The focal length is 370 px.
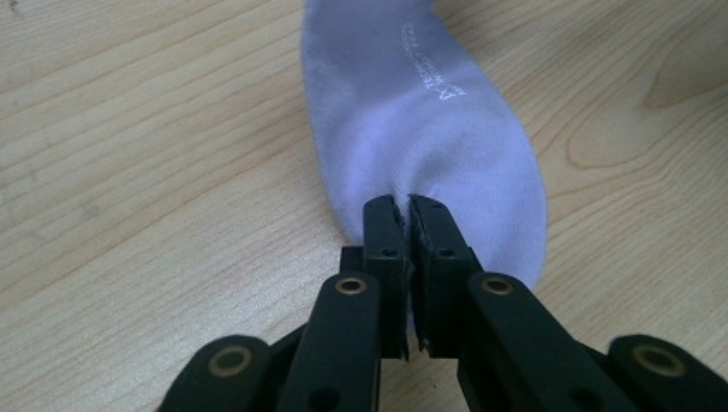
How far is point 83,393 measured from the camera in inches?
3.91

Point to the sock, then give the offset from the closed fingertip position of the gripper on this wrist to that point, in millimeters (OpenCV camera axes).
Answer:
(430,146), offset (9, -24, -10)

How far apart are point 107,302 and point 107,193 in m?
0.036

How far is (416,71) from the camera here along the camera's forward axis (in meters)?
0.116

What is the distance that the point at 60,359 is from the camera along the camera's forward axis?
102 millimetres

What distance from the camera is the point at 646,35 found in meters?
0.152

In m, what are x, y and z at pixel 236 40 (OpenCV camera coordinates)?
(-0.050, -0.065, 0.144)

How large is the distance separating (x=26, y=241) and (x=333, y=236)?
9.4 centimetres

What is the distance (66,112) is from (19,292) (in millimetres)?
62

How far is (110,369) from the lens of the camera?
102 mm

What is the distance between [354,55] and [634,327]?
0.388 ft

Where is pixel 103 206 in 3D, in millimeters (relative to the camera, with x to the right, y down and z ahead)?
(-83, 0, 118)

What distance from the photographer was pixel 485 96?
114 mm

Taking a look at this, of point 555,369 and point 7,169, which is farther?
point 7,169

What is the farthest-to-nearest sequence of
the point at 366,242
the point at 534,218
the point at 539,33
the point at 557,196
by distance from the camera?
the point at 539,33 > the point at 557,196 > the point at 534,218 > the point at 366,242

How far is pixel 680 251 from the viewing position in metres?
0.119

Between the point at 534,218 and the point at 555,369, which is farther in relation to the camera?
the point at 534,218

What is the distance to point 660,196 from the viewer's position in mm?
126
